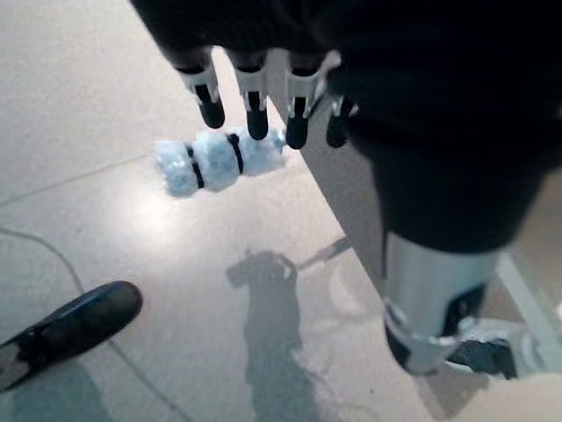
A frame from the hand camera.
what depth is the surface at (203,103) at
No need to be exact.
about 15 centimetres
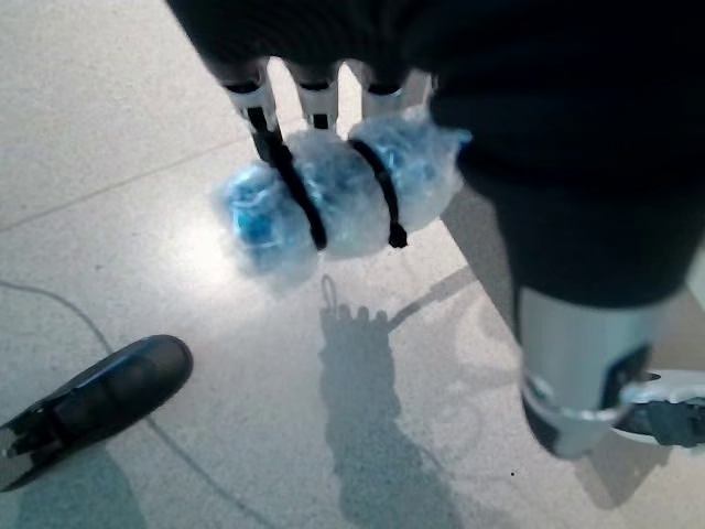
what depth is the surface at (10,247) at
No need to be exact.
about 36 centimetres
